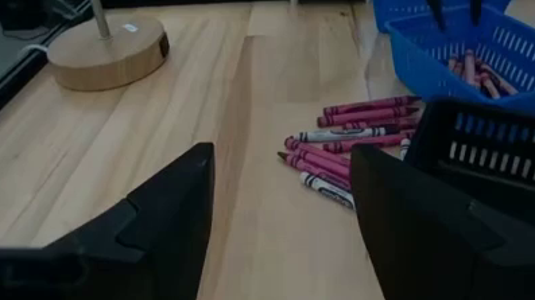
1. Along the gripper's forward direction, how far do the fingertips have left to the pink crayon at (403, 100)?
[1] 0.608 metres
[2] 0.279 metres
2
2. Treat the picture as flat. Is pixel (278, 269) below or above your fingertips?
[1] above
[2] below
2
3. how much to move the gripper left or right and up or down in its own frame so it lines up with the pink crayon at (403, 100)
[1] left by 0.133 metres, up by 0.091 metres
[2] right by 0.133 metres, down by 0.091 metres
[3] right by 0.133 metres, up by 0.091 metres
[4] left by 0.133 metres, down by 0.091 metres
2
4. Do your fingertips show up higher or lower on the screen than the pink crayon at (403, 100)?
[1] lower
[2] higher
1
